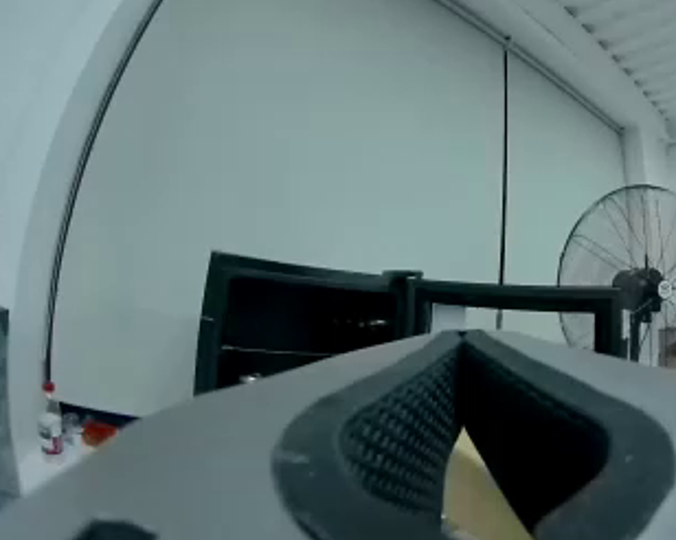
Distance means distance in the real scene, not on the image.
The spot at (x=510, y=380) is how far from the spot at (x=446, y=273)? 1.47 m
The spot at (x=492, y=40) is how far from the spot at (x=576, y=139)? 1.06 m
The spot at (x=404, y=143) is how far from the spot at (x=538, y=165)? 1.03 m
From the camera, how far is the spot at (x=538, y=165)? 1.74 m
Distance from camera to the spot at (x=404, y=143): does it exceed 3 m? No
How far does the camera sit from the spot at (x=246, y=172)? 1.17 m
